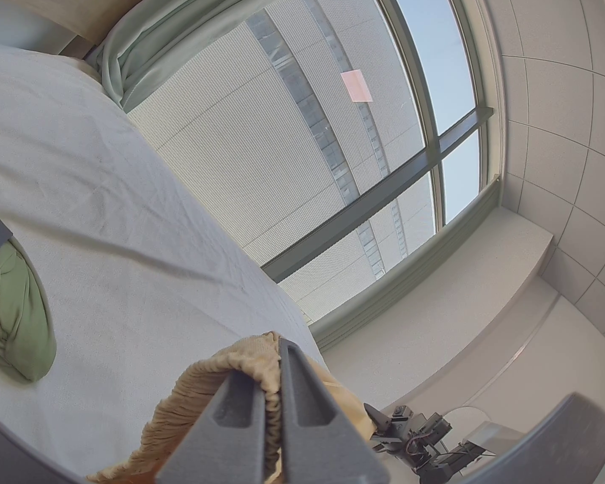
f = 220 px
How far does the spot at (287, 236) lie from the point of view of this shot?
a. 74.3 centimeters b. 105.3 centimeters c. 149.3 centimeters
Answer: c
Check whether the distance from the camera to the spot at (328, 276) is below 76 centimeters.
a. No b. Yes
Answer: a
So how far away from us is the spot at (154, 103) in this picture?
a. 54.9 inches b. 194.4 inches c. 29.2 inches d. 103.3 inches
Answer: c
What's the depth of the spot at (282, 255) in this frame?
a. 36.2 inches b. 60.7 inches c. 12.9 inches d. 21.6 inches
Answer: b
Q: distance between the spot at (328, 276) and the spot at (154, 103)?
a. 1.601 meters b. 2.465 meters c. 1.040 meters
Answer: a
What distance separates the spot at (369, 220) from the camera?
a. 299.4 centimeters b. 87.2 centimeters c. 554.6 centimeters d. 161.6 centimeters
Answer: d
